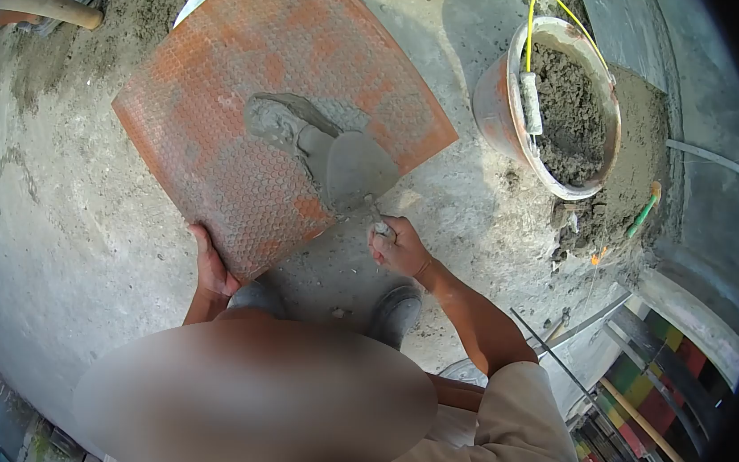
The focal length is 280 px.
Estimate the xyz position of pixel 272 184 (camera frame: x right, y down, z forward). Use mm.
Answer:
(-130, -63, 351)

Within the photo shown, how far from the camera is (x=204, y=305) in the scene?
1.166ft

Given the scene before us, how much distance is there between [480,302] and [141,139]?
1.902 ft

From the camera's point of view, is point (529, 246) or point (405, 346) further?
point (405, 346)

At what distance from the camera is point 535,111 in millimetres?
263

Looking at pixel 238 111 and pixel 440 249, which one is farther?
pixel 440 249

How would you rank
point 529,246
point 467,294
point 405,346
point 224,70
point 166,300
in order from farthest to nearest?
point 405,346, point 529,246, point 166,300, point 467,294, point 224,70

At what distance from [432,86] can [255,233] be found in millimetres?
396

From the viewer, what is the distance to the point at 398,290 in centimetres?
60.9

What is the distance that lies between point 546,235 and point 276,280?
0.67m

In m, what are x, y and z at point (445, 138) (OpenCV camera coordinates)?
(0.108, -0.128, 0.359)

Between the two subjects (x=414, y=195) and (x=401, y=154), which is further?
(x=414, y=195)

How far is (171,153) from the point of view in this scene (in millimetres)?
312

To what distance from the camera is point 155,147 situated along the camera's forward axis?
11.99 inches

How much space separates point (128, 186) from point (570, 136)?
2.932ft

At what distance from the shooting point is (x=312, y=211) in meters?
0.37

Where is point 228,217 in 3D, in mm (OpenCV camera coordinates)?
(-202, -20, 359)

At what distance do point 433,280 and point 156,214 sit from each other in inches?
21.87

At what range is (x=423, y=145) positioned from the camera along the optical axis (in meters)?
0.36

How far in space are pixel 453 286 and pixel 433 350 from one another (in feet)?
1.52

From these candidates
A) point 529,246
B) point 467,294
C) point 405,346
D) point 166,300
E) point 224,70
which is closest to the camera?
point 224,70

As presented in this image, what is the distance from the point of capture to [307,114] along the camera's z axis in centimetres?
31.6

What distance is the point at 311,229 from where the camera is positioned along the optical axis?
0.38 m
